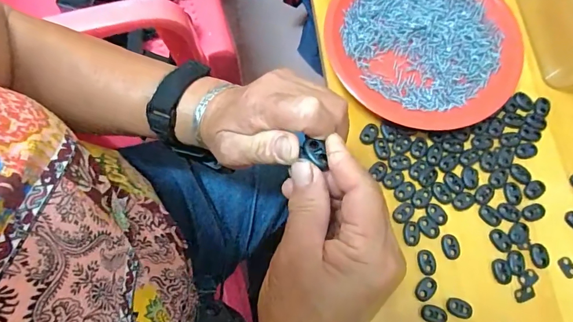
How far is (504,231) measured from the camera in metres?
0.361

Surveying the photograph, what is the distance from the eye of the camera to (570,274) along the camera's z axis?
1.159ft

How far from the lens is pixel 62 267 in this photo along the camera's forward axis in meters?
0.197

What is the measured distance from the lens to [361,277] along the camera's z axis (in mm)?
191

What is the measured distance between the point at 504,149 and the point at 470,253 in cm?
11.1

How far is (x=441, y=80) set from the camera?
399mm

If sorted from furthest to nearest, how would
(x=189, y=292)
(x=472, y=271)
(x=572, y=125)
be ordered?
(x=572, y=125) → (x=472, y=271) → (x=189, y=292)

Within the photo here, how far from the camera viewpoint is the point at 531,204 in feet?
1.210

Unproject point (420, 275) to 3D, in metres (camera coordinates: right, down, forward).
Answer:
(0.119, 0.102, 0.349)

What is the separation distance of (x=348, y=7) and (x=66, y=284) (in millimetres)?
349

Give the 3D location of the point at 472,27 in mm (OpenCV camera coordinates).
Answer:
(195, -140, 412)

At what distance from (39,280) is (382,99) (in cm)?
31.7

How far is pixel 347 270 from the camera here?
0.194 meters

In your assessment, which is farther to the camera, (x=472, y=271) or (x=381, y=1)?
(x=381, y=1)

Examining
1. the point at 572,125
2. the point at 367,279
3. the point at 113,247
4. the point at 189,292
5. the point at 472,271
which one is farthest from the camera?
the point at 572,125

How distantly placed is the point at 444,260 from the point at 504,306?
6.3 cm

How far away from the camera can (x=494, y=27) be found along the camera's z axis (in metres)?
0.406

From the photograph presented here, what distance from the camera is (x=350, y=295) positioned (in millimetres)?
189

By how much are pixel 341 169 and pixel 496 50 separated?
284mm

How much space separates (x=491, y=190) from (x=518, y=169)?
0.035 m

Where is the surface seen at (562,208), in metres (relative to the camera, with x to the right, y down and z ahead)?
(0.259, 0.045, 0.369)

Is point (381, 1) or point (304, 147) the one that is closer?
point (304, 147)

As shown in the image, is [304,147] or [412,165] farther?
[412,165]
